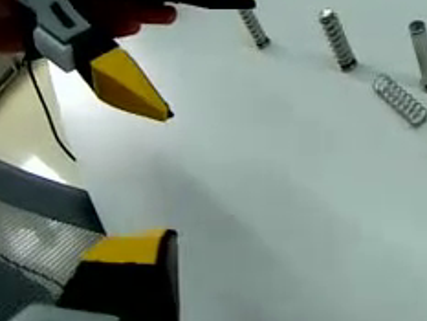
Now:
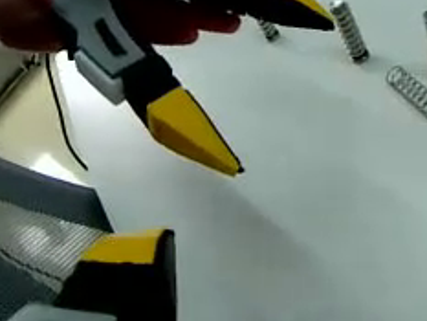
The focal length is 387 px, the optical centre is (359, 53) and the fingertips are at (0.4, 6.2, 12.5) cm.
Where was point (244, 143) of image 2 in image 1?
[228, 143]
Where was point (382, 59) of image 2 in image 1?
[369, 67]
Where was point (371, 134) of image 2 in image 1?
[357, 141]
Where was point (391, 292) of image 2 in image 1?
[381, 294]
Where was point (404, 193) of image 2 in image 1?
[390, 198]
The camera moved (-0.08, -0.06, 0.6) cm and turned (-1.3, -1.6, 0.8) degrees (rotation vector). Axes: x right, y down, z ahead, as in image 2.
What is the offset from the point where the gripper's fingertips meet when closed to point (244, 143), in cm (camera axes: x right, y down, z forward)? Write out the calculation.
Same point in image 1: (228, 143)
Lens distortion: too large to triangulate
Depth ~ 29.0 cm
Right of the camera ~ -9.0 cm
Down from the camera ~ 7.1 cm
Offset = (right, down, depth) - fingertips = (-9.0, 7.1, 29.0) - (0.4, 6.2, 12.5) = (-9.4, 0.9, 16.5) cm
Is that point where the fingertips would close? no
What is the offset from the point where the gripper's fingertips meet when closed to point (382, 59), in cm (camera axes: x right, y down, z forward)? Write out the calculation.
Same point in image 1: (369, 67)
Lens distortion: small
Without the rotation = (369, 67) rotated by (1.3, 1.6, -0.8) degrees = (380, 58)
Parallax in x = 380 - 382 = -2 px, too small to triangulate
Depth ~ 31.1 cm
Right of the camera = (x - centre x) * depth / focal length = (382 - 359) * 31.1 / 387 = 1.8 cm
Down from the camera = (y - centre y) * depth / focal length = (59 - 53) * 31.1 / 387 = 0.5 cm
Offset = (right, down, depth) - fingertips = (1.8, 0.5, 31.1) - (0.4, 6.2, 12.5) = (1.4, -5.7, 18.6) cm
Is that point where the fingertips would close? no
